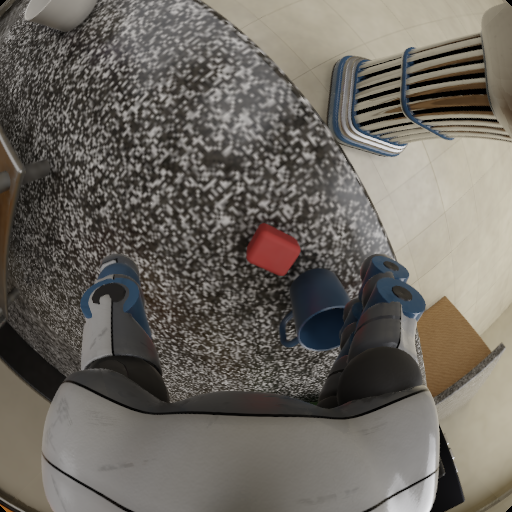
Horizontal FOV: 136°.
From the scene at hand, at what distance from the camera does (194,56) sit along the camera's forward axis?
0.180 m

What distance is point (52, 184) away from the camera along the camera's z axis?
0.798 ft

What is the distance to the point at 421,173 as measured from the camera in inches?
43.20

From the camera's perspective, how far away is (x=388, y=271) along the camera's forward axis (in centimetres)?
8.6

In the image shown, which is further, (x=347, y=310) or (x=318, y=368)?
(x=318, y=368)

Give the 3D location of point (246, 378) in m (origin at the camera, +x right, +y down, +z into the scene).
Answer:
(-0.024, 0.308, 0.483)

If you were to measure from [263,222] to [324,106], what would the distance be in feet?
3.543

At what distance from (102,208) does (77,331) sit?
0.401 meters

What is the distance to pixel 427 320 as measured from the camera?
5.338 feet

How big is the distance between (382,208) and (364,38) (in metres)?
1.141

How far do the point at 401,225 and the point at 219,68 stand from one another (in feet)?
5.040

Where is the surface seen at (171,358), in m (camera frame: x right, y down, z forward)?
(-0.200, 0.243, 0.445)

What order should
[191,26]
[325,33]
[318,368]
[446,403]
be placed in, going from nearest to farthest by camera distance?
[191,26], [318,368], [325,33], [446,403]

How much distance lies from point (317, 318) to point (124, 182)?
368mm

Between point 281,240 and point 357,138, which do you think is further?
point 357,138

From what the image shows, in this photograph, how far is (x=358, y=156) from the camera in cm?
107.8

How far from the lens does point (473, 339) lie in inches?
43.72

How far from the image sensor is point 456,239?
1.333 meters

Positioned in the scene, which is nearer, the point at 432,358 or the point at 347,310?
the point at 347,310

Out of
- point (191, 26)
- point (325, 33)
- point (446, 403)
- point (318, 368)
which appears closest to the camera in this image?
point (191, 26)

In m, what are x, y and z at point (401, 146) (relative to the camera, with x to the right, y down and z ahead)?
(0.741, -0.558, 0.824)

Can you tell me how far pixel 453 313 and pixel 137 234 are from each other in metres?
2.482

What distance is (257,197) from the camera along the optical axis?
275 mm
